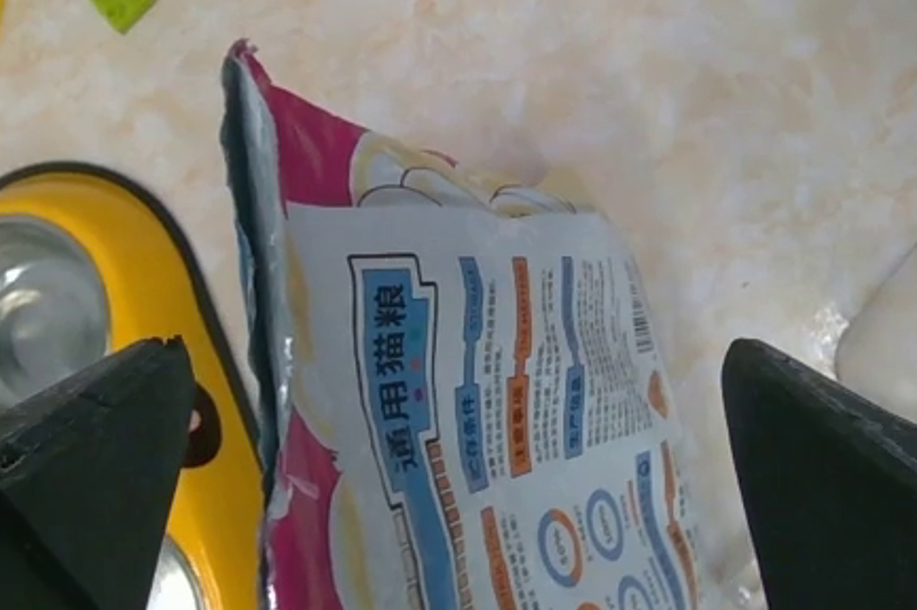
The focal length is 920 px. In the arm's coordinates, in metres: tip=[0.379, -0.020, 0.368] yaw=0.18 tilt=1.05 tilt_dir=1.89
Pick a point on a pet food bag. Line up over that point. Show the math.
Pet food bag: at (488, 431)
Where the gripper would land: (573, 368)
Offset right in the picture ≈ -0.022 m
Offset up in the picture ≈ -0.019 m
Picture right, in the arm's axes = (cos(yaw), sin(yaw)) = (cos(0.18), sin(0.18)) = (0.984, 0.179)
Picture up, in the arm's axes = (-sin(yaw), cos(yaw)) = (-0.179, 0.984)
Move = offset right × picture right + offset up × picture up = -0.022 × (0.984, 0.179) + (-0.019) × (-0.179, 0.984) = (-0.018, -0.023) m
New position = tip + move = (0.379, -0.020) + (-0.018, -0.023) = (0.361, -0.043) m
Length of the move = √((-0.018)² + (-0.023)²) = 0.029 m
Already lined up (within 0.02 m)? 0.029 ≥ 0.02, so no
